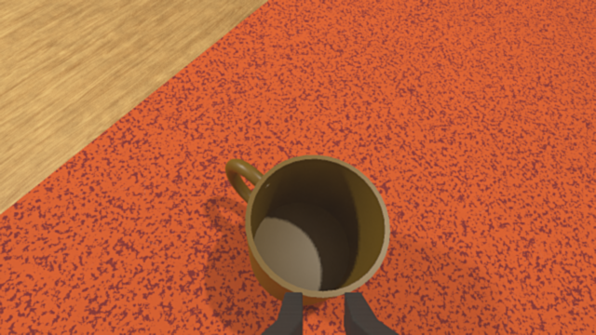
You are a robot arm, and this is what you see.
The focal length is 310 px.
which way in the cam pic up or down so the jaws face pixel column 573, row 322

Down.

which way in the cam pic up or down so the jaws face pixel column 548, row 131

Up.

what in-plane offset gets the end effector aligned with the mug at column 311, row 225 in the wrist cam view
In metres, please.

Left by 0.001 metres; up by 0.008 metres.

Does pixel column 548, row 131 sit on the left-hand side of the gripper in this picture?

Nope.

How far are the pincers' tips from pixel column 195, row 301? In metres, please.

0.136 metres.

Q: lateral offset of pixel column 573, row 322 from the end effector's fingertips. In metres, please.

Right by 0.219 metres.

